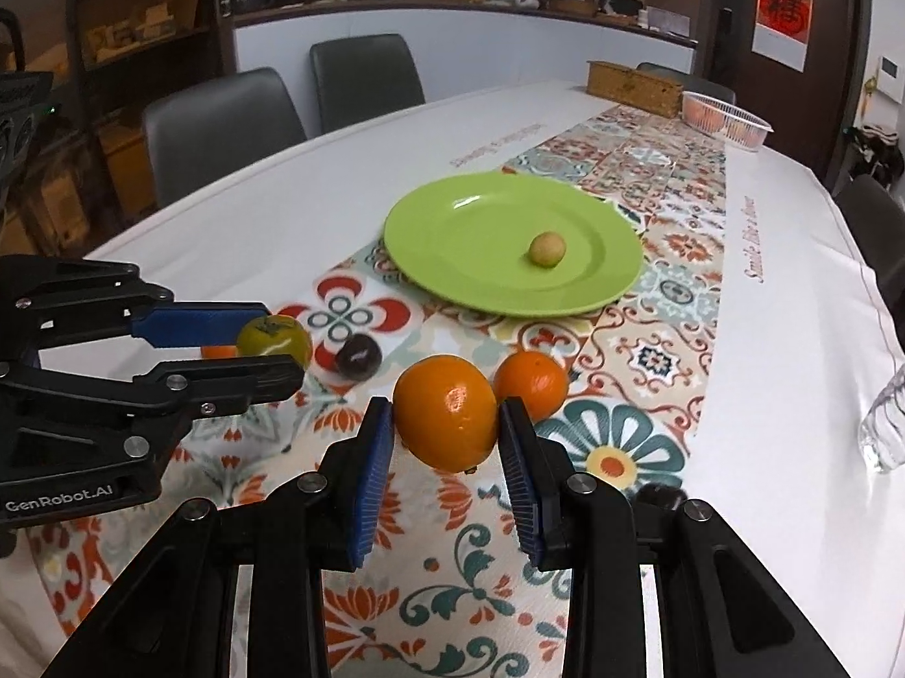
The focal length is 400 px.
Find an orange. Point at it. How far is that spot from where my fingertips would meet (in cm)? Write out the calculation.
Where the fingertips would meet: pixel (449, 410), depth ≈ 12.9 cm
Orange: pixel (445, 408), depth ≈ 10.8 cm
Forward = object depth - fingertip depth = 10.8 - 12.9 = -2.1 cm
Right of the fingertips ≈ -0.1 cm
Down from the fingertips ≈ -0.7 cm
Straight-line distance = sqrt(forward^2 + right^2 + down^2) = sqrt((-2.1)^2 + (-0.1)^2 + (-0.7)^2) = 2.2 cm
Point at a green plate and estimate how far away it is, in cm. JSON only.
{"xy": [459, 235], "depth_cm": 34.6}
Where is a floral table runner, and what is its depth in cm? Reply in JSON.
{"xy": [445, 609], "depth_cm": 13.5}
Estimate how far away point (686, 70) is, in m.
1.400
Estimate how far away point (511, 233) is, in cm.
34.9
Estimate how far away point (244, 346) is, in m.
0.134
